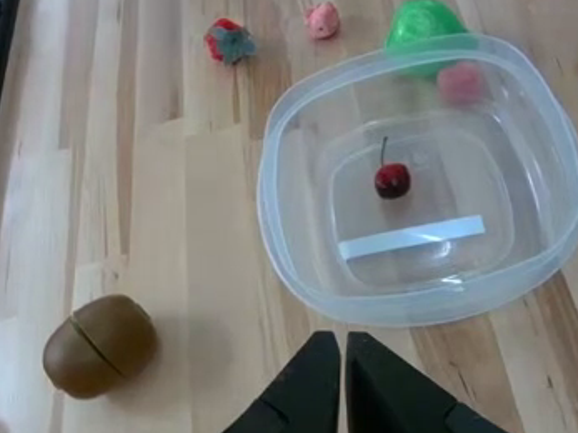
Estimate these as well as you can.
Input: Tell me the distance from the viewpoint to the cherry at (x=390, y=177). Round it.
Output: approx. 34 centimeters
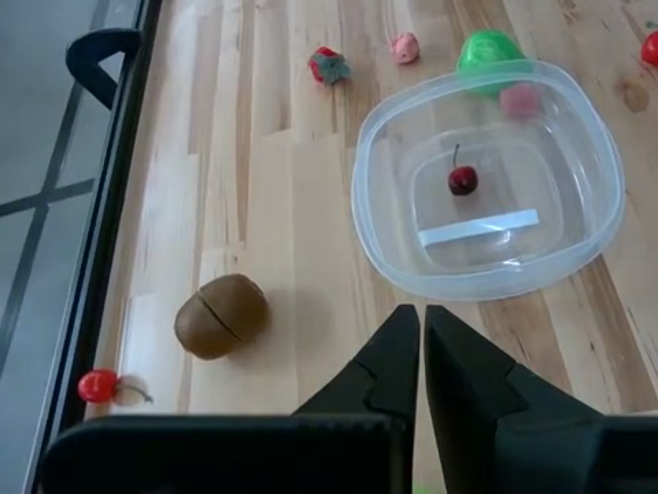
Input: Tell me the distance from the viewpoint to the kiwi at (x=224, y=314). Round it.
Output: approx. 30 centimeters
